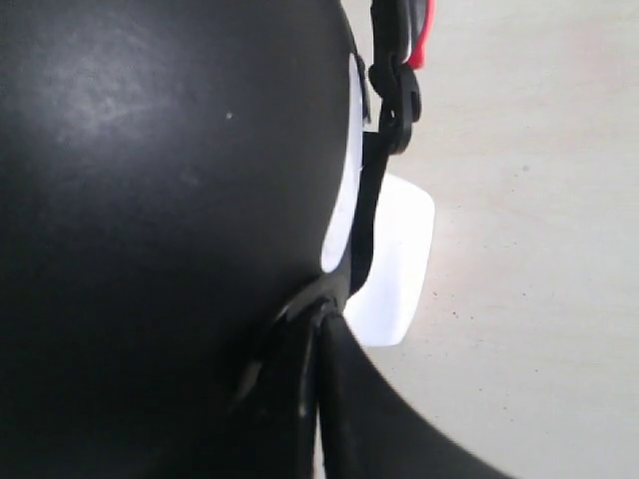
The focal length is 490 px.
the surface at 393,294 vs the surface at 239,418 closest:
surface at 239,418
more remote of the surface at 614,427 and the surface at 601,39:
surface at 601,39
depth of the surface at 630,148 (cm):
34.8
